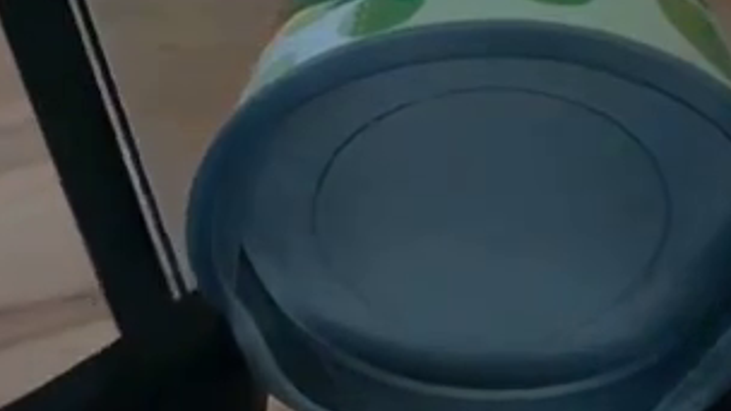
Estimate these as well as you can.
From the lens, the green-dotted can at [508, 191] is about 3.2 in away.
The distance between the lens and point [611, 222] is 3.2 in.
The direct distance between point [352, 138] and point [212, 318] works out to 1.0 in.
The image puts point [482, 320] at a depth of 3.5 in.
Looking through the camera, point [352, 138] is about 3.1 in away.
